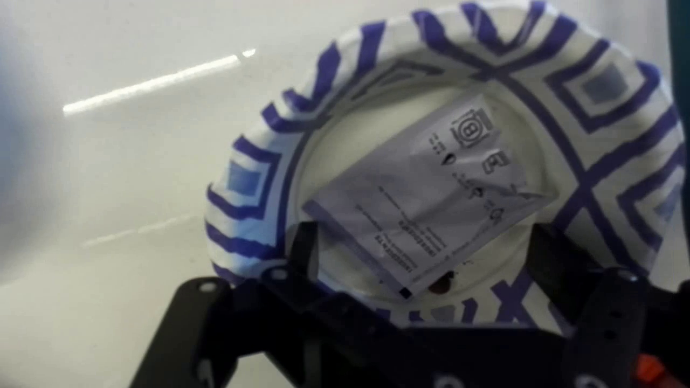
If I'm looking through this camera, how far away is the surface at (x=373, y=92)? Tell me briefly.
=> The surface at (x=373, y=92) sits about 0.126 metres away.
If you measured from the camera, would the surface at (x=492, y=250) or the blue-and-white patterned bowl at (x=609, y=142) be closer? Tell me briefly.
=> The blue-and-white patterned bowl at (x=609, y=142) is closer.
Estimate the camera's range to the surface at (x=194, y=335). Tell me briefly.
=> About 0.089 metres.
